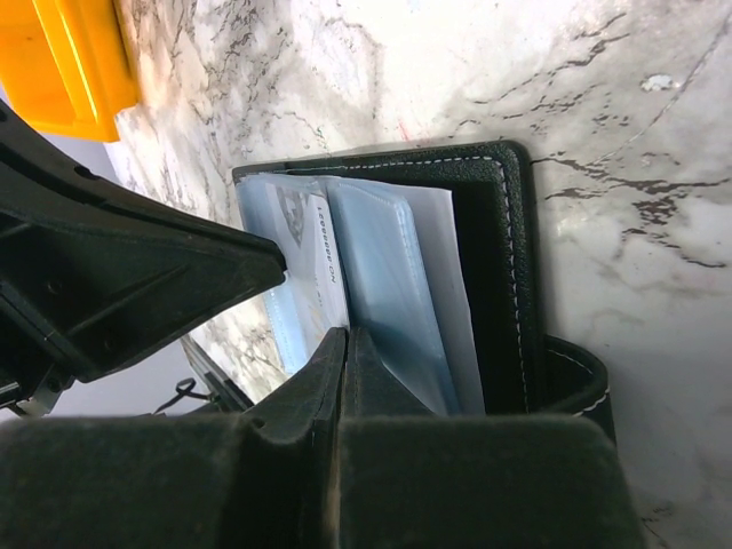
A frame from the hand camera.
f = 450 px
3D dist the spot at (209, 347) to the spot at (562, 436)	540 mm.
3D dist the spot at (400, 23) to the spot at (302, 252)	87 mm.
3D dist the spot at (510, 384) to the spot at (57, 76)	417 mm.
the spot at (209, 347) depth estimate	528 mm.
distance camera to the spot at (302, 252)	162 mm.
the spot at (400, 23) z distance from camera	95 mm.
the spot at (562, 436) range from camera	33 mm.
